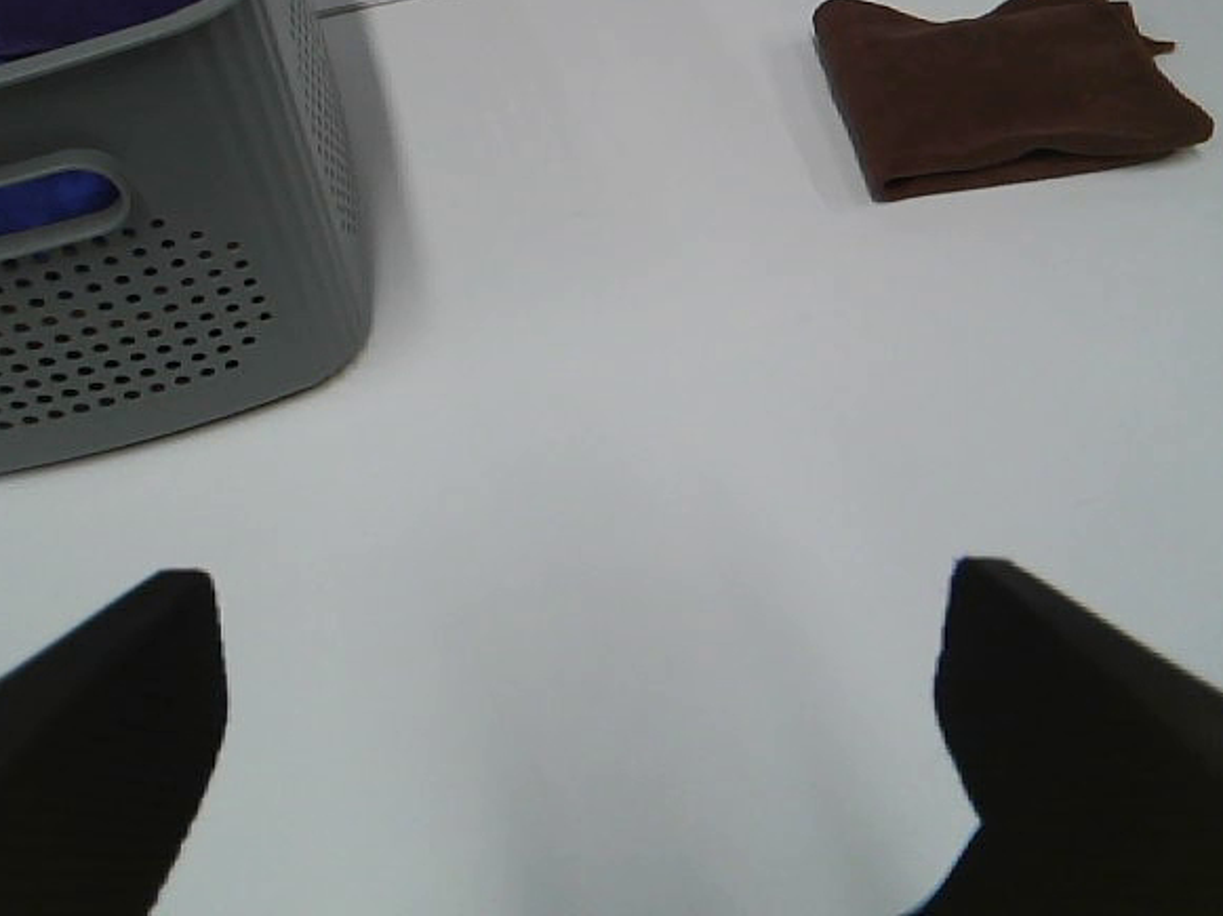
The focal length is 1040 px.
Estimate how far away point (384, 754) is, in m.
0.368
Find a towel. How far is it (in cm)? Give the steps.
Position in the image: (1047, 85)
Opposite edges: (838, 102), (1153, 58)
Size in pixels = √((1153 − 838)² + (102 − 58)²) = 318 px
Real size ≈ 17.0 cm
Depth = focal length × real size / size in pixels = 1040 × 17.0 / 318 = 55.6 cm
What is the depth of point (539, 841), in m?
0.345
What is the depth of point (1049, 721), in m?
0.098
